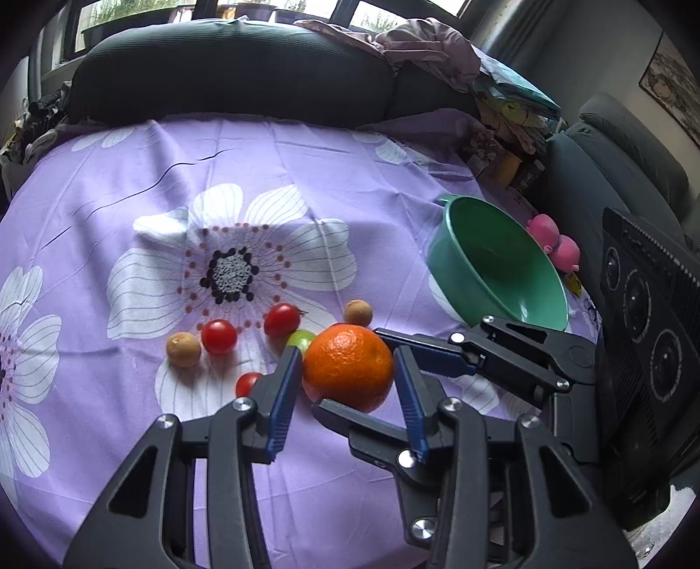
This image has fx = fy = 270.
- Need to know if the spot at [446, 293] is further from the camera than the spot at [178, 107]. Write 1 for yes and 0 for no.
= 0
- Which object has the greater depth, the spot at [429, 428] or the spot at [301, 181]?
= spot at [301, 181]
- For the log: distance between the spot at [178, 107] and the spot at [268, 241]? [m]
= 0.412
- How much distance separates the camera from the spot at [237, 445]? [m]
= 0.058
